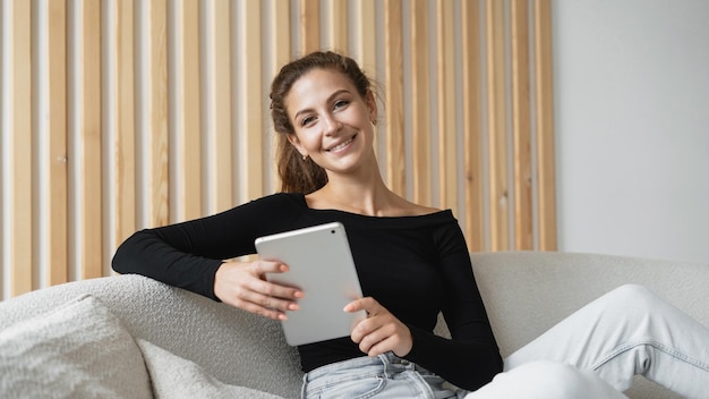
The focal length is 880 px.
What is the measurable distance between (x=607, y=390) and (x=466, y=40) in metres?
1.67

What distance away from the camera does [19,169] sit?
6.12 ft

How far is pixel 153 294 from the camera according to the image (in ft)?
4.52

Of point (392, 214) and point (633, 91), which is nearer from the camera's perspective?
point (392, 214)

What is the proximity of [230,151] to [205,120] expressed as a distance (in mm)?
96

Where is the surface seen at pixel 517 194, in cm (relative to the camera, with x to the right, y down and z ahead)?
(51, -2, 279)

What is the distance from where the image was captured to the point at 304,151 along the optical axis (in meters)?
1.65

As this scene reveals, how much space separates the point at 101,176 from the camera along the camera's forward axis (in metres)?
1.97

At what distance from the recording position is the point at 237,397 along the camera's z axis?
46.9 inches

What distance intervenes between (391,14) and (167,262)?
1.33 meters

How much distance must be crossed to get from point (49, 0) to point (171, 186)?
0.49 m

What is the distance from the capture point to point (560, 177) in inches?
115

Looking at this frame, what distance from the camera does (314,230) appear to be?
3.90ft

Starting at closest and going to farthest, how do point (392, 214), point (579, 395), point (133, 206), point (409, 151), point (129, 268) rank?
point (579, 395)
point (129, 268)
point (392, 214)
point (133, 206)
point (409, 151)

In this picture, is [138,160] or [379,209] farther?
[138,160]

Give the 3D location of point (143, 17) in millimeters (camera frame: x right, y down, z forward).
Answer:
(-489, -421, 2045)

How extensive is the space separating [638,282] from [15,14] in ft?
4.78

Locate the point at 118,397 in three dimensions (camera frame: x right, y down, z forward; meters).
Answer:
(-0.29, 0.24, 1.08)

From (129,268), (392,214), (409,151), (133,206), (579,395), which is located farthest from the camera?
(409,151)

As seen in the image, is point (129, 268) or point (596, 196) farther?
point (596, 196)

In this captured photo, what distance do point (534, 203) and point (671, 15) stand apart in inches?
33.3

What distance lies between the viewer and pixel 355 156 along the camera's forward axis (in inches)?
61.8

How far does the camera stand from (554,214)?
9.43 ft
